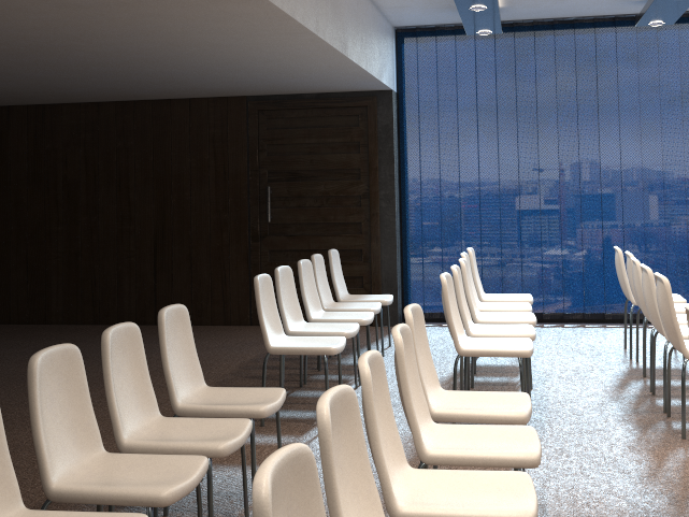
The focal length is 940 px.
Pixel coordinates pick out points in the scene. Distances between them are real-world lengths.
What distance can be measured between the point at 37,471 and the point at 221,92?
5379 mm

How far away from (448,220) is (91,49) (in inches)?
181

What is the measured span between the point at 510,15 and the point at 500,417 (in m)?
6.15

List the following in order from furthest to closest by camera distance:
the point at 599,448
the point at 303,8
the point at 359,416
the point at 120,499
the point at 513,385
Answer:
1. the point at 513,385
2. the point at 303,8
3. the point at 599,448
4. the point at 120,499
5. the point at 359,416

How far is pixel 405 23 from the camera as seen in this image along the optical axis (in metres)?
9.63

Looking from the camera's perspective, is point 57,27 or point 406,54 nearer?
point 57,27

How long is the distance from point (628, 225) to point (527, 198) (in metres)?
1.04

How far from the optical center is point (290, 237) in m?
10.1

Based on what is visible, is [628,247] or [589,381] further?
[628,247]

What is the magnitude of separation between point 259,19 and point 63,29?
1.24m

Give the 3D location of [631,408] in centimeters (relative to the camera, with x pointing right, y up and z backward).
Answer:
(182, -94, -617)

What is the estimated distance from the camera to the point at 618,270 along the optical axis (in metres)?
7.97

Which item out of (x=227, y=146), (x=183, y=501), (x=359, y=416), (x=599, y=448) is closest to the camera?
(x=359, y=416)

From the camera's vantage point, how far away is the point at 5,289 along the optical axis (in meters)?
10.7

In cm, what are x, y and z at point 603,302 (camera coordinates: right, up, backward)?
(264, -44, -974)

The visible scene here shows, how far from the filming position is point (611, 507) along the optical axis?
436 centimetres

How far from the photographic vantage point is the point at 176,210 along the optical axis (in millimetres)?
10248

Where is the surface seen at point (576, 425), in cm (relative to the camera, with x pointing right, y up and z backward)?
(138, -98, -580)

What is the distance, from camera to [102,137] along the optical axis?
10347mm

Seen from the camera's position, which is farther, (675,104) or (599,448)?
(675,104)

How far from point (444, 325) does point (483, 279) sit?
62 cm

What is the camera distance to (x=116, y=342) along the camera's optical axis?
3954mm

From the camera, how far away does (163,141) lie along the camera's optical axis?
33.5 feet
